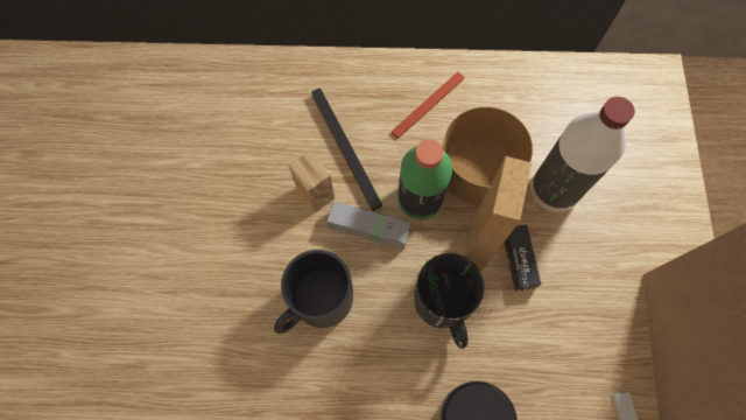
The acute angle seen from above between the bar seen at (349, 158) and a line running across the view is 64°.
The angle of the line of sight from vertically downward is 20°.
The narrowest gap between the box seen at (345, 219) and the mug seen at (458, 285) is 43 mm.
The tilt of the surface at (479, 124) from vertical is 4°.
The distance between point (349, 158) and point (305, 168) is 94 mm.
